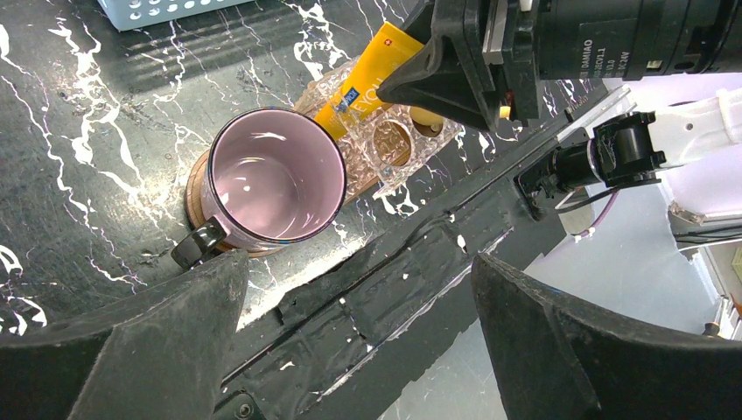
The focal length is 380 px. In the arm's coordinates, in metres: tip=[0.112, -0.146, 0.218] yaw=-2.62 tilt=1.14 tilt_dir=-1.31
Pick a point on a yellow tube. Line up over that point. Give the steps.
Yellow tube: pixel (393, 47)
Spot straight below the gripper: (243, 274)
Gap right in the image: about 0.044 m
Gap up in the image: about 0.131 m
Image right, in the arm's axes = (cos(yaw), sin(yaw)) = (cos(-2.62), sin(-2.62)) = (-0.867, -0.498)
Image up, in the arm's axes = (-sin(yaw), cos(yaw)) = (0.498, -0.867)
Move = gap right * image right + gap up * image up = 0.044 * (-0.867, -0.498) + 0.131 * (0.498, -0.867) = (0.027, -0.135) m
Goal = tip + move = (0.112, -0.146) + (0.027, -0.135) = (0.139, -0.281) m
Length of the move = sqrt(0.027^2 + (-0.135)^2) = 0.138 m
Lined up before moving (within 0.02 m)? 0.138 >= 0.02, so no
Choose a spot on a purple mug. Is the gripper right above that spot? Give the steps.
Purple mug: pixel (274, 179)
Spot straight below the gripper: (243, 274)
Gap right in the image: about 0.012 m
Gap up in the image: about 0.076 m
Image right, in the arm's axes = (cos(yaw), sin(yaw)) = (cos(-2.62), sin(-2.62)) = (-0.867, -0.498)
Image up, in the arm's axes = (-sin(yaw), cos(yaw)) = (0.498, -0.867)
Move = gap right * image right + gap up * image up = 0.012 * (-0.867, -0.498) + 0.076 * (0.498, -0.867) = (0.027, -0.072) m
Goal = tip + move = (0.112, -0.146) + (0.027, -0.072) = (0.139, -0.218) m
Length of the move = sqrt(0.027^2 + (-0.072)^2) = 0.077 m
Lined up (within 0.02 m)? 0.077 >= 0.02, so no
